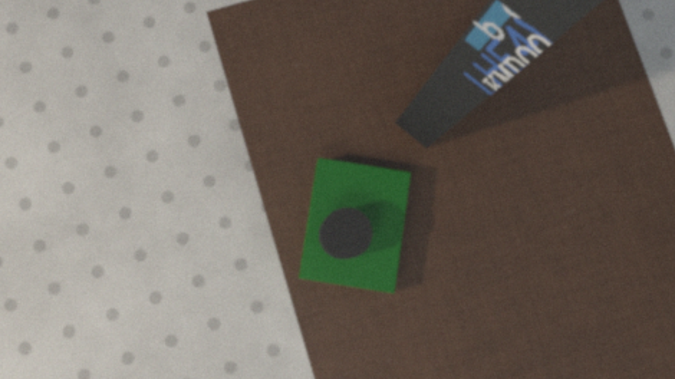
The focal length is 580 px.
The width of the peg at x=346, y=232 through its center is 0.023 meters.
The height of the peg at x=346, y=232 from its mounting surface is 0.020 meters.
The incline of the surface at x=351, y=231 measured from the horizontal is 0 deg.
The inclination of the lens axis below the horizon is 80 deg.
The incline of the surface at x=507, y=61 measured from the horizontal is 90 deg.
